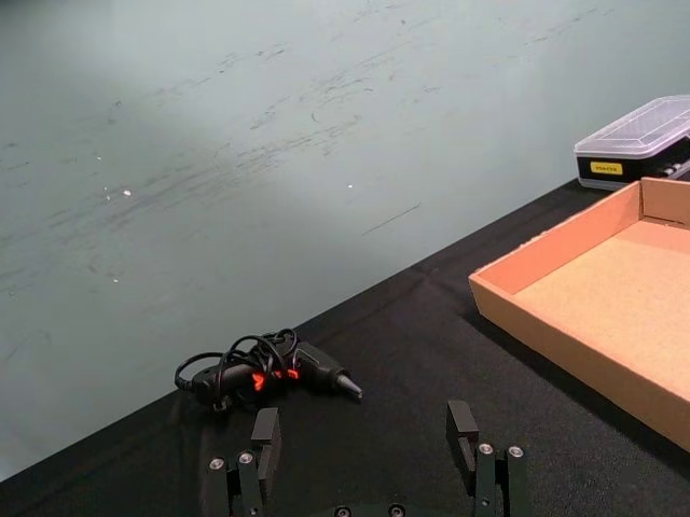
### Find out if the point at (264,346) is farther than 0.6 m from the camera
no

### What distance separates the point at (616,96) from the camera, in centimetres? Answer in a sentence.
Seen from the camera, the point at (616,96) lies at a depth of 83.8 cm.

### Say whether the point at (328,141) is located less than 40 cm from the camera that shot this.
no

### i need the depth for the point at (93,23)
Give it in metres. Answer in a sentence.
Relative to the camera, the point at (93,23) sits at a depth of 0.556 m.

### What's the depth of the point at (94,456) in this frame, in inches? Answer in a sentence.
The point at (94,456) has a depth from the camera of 15.3 in.

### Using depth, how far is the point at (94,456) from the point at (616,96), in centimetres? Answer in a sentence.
Taking depth into account, the point at (94,456) and the point at (616,96) are 102.2 cm apart.

